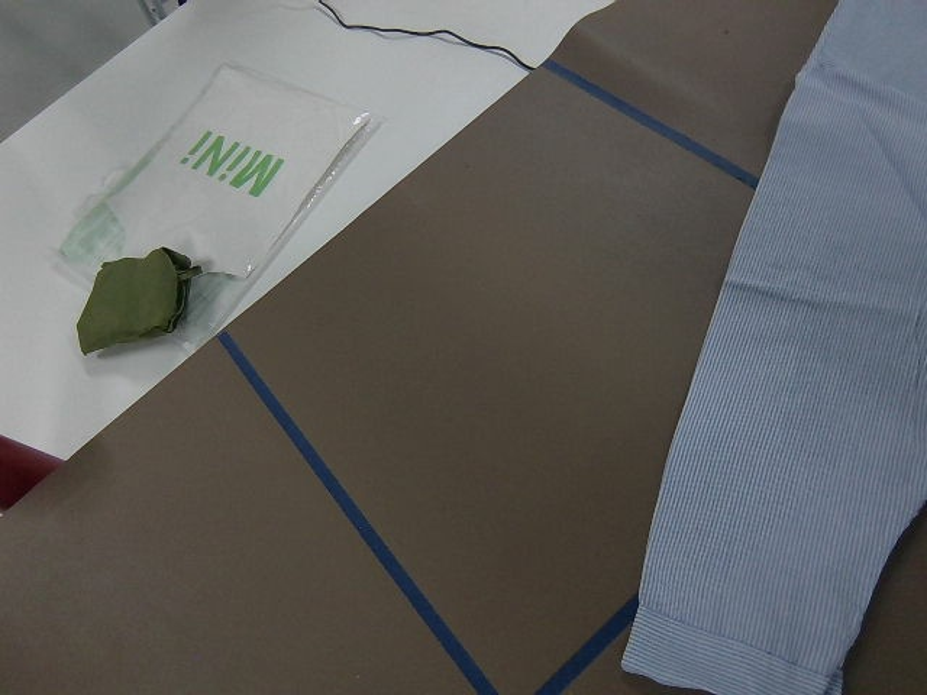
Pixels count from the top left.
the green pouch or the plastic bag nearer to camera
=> the green pouch
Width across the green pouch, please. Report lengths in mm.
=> roughly 124 mm
